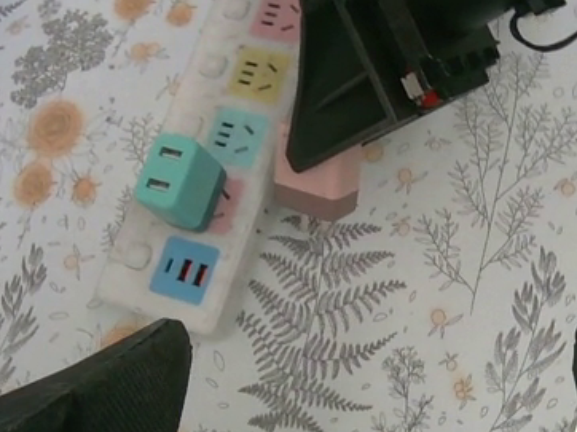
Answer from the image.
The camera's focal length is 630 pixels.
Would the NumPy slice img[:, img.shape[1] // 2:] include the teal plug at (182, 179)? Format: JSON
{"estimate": "no"}
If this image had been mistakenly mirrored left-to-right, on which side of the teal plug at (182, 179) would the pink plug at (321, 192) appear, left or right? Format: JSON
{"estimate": "left"}
